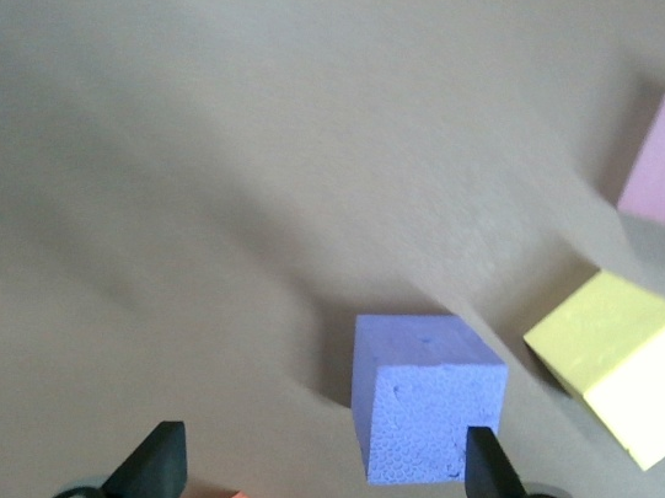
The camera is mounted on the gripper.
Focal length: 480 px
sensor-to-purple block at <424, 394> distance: 7.9 inches
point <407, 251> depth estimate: 9.8 inches
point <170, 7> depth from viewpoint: 8.5 inches
